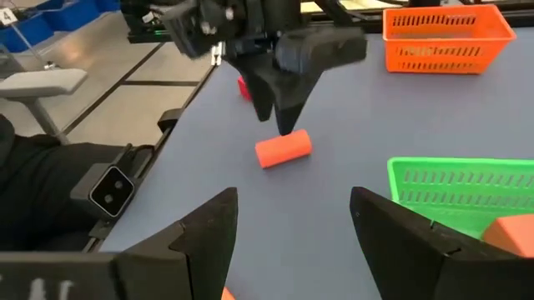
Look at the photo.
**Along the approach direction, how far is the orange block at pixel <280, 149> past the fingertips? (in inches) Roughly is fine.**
7 in

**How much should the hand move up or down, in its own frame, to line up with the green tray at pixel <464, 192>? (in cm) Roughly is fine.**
down by 6 cm

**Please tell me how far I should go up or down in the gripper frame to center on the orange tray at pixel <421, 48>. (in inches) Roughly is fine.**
up by 2 in

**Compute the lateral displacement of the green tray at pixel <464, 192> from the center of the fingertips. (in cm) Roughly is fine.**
right by 16 cm

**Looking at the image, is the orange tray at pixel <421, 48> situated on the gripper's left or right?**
right

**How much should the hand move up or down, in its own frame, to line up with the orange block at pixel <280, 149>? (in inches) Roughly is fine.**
down by 2 in

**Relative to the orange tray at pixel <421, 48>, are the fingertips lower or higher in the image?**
lower

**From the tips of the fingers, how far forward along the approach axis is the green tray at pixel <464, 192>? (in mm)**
107 mm

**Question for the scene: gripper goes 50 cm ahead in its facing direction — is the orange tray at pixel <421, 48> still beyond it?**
no

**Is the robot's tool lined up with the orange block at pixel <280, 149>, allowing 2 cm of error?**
no

